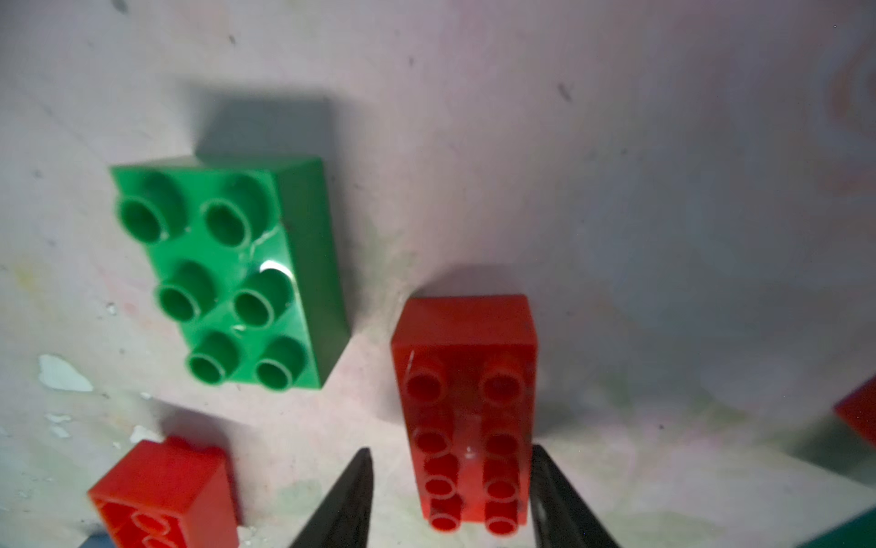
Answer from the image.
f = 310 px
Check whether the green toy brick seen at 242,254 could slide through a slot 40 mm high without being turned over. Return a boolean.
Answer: True
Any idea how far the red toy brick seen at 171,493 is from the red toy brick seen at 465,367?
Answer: 117 mm
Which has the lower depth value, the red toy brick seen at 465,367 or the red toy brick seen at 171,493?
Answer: The red toy brick seen at 465,367
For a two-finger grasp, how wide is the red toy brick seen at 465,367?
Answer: 30 mm
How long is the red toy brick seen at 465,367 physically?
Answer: 63 mm
